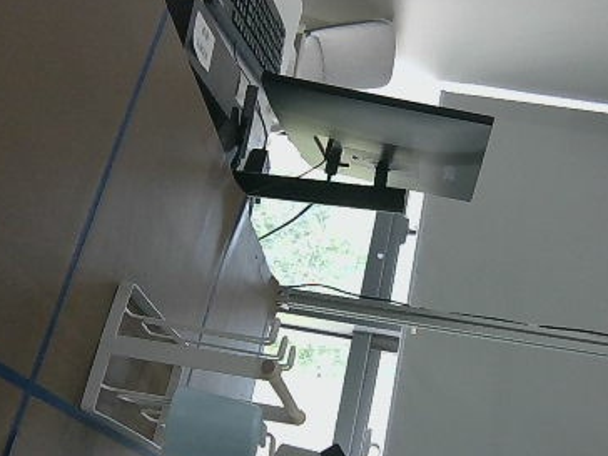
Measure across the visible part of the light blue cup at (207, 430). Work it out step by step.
True span ≈ 9.5 cm
Edges: (166, 420), (260, 444)
Span in the image = √((260 - 166)² + (444 - 420)²) = 97 px
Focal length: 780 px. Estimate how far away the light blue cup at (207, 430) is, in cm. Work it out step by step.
Depth = focal length × true span / span in the image = 780 × 9.5 / 97 = 76.4 cm
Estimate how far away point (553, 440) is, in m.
2.460
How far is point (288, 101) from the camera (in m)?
1.097
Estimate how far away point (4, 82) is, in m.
0.534
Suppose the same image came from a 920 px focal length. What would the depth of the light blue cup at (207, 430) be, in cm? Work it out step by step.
Depth = focal length × true span / span in the image = 920 × 9.5 / 97 = 90.1 cm
